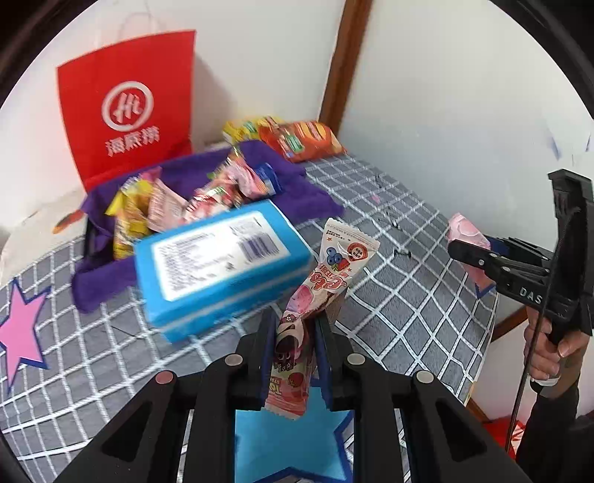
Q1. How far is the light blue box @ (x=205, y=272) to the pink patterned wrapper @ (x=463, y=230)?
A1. roughly 24.3 centimetres

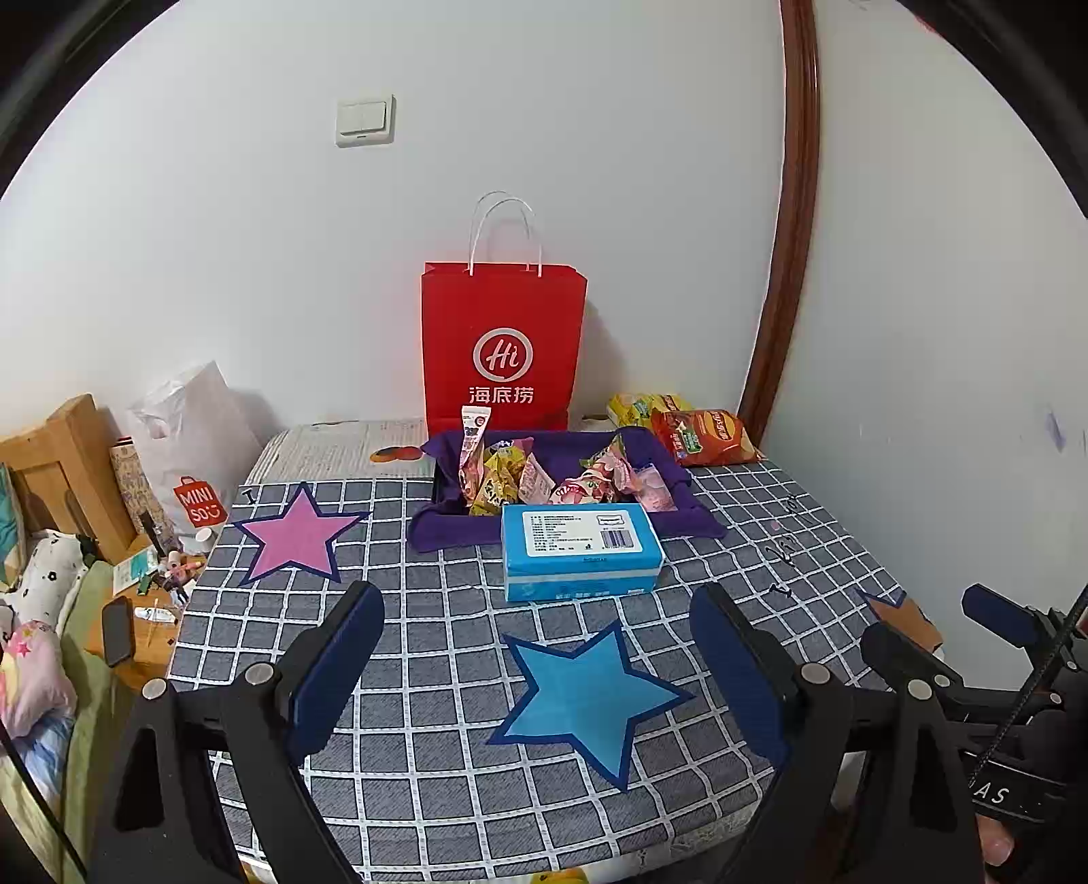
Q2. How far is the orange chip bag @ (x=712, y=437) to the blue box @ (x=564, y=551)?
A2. roughly 39.3 centimetres

